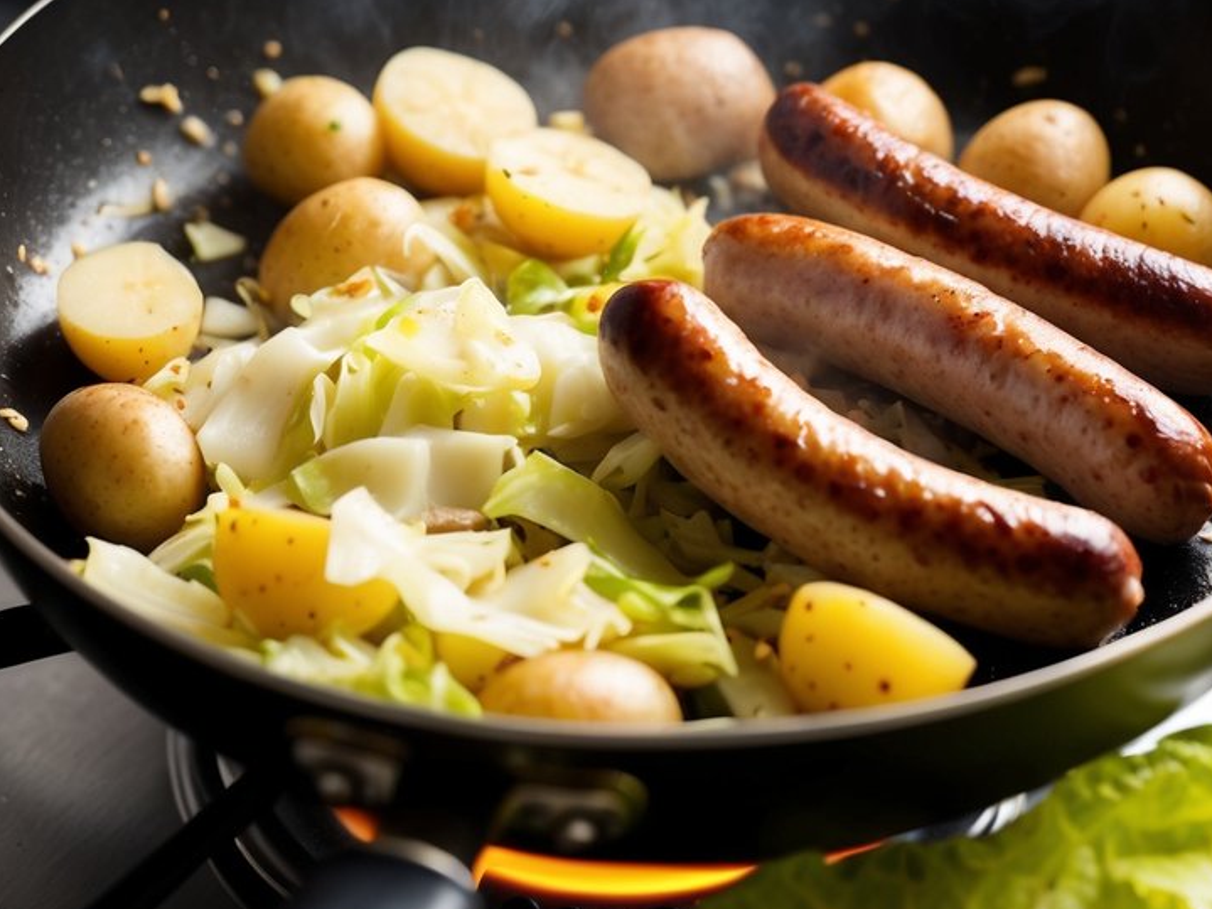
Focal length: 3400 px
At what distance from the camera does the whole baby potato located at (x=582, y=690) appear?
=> 748 millimetres.
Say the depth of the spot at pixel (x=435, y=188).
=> 968 millimetres.
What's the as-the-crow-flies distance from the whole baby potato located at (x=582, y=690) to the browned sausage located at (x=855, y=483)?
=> 79 millimetres.
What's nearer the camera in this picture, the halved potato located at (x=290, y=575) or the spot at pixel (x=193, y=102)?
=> The halved potato located at (x=290, y=575).
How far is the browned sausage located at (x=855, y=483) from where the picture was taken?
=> 773 millimetres.
